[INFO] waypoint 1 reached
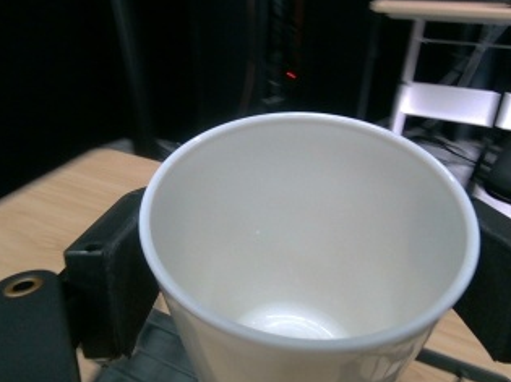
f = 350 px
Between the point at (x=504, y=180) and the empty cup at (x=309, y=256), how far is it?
86.7 cm
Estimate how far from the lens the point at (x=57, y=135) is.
117.0 cm
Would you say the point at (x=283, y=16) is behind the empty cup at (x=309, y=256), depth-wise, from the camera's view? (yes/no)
Yes
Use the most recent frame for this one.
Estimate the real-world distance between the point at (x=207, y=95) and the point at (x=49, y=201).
101.6 cm
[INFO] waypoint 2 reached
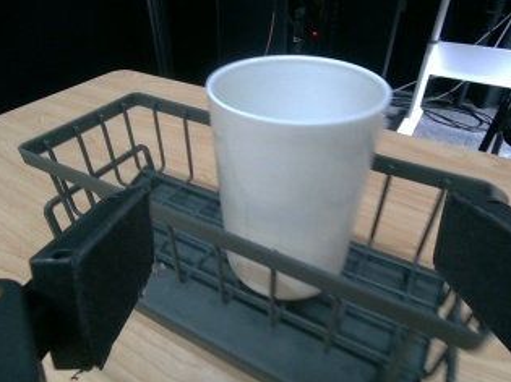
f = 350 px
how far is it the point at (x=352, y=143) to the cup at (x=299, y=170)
2.1 cm
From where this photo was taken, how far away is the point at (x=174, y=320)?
20.6 cm
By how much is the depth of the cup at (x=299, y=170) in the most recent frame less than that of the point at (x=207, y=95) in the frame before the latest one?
127.3 cm
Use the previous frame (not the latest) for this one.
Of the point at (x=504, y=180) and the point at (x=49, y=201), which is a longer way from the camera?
The point at (x=504, y=180)
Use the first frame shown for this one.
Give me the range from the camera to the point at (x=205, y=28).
127.1 cm
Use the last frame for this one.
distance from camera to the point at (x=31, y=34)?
100.6 cm
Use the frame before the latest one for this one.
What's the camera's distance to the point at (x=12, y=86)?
99.1 cm
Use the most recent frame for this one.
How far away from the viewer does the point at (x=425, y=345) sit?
17.8 cm
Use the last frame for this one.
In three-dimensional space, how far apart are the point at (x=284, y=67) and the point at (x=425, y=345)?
15.8 cm
